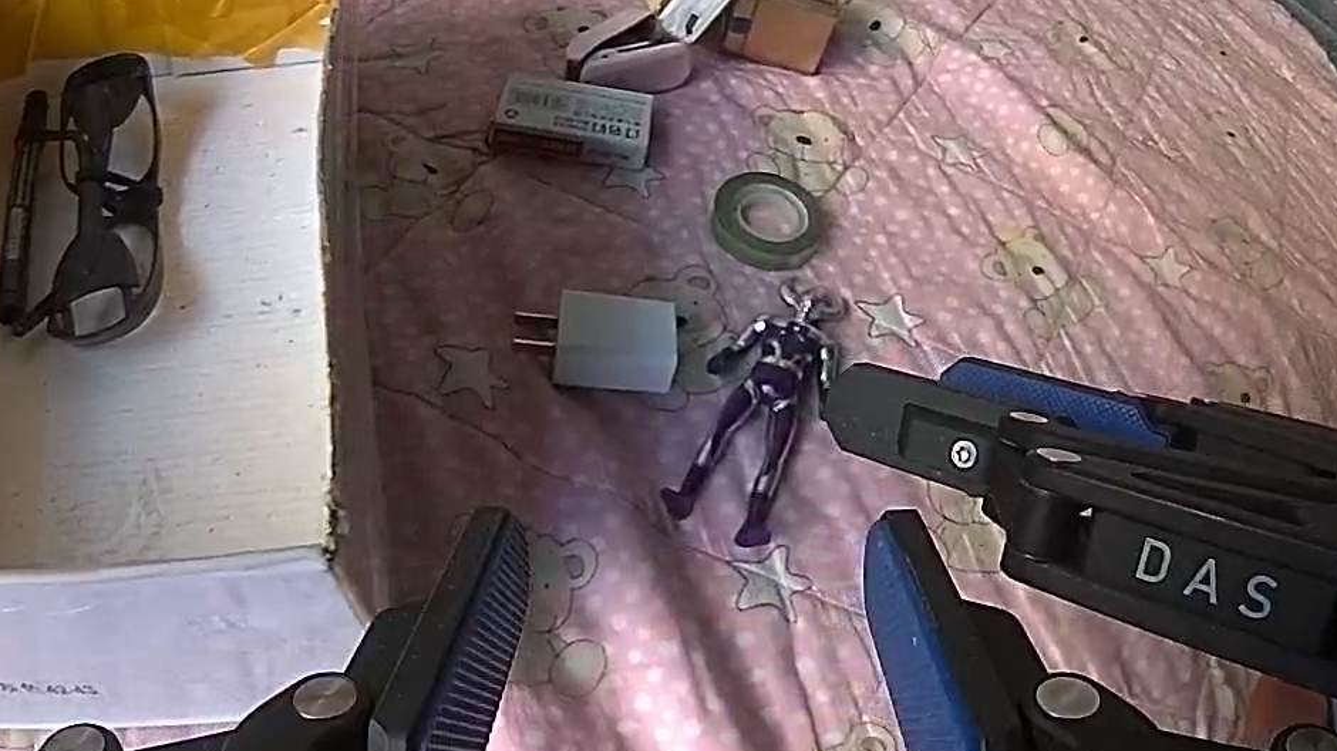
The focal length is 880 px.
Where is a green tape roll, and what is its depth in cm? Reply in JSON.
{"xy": [767, 222], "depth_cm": 37.9}
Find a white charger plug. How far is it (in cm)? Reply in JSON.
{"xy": [609, 337], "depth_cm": 30.2}
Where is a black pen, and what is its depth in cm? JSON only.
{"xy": [20, 206], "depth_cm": 29.3}
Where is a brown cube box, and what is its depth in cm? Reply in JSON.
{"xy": [778, 14], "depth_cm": 42.5}
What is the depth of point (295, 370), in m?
0.29
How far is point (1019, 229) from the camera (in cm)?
41.0
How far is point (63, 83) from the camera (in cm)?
34.0
